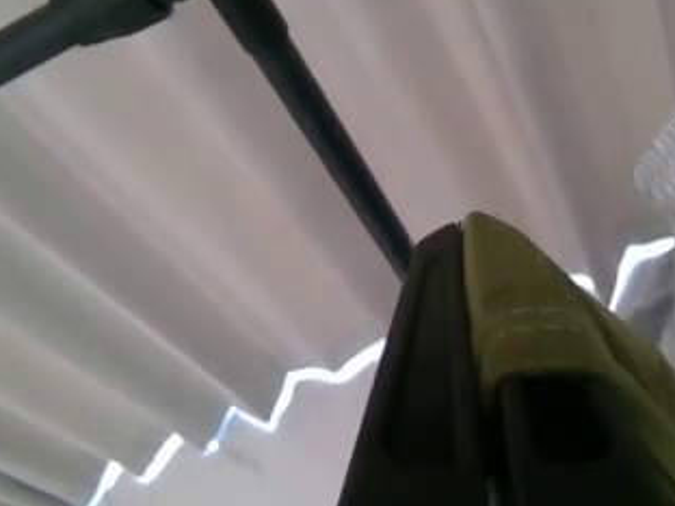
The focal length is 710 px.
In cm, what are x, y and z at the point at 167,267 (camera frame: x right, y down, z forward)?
(-30.3, 2.7, 130.7)

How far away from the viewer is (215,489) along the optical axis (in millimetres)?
1562

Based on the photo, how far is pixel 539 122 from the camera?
1.124m

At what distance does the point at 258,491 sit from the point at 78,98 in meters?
0.886

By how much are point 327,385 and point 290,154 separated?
2.093 ft

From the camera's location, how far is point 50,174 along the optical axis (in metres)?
1.140

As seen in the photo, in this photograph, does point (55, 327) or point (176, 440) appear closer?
point (55, 327)

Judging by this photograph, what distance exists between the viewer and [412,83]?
1.084 meters

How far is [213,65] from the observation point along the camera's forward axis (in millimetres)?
1043

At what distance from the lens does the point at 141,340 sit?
4.641 feet

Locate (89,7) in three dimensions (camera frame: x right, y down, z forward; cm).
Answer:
(-9.7, -9.7, 28.8)

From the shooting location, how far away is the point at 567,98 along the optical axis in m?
1.107

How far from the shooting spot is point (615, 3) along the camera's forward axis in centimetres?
100.0

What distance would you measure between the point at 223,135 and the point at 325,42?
22.5cm

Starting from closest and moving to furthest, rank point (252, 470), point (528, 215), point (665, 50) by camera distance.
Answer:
point (665, 50) < point (528, 215) < point (252, 470)

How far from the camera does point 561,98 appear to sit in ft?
3.624

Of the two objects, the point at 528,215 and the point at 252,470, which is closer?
the point at 528,215

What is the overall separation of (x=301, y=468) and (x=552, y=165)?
0.813 metres

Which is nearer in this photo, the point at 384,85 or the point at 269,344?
the point at 384,85

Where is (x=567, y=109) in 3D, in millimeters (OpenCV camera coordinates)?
(379, -235, 1122)

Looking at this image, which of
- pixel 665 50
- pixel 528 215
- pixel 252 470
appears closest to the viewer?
pixel 665 50

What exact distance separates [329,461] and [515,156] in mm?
734

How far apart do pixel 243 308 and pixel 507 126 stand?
0.620 m
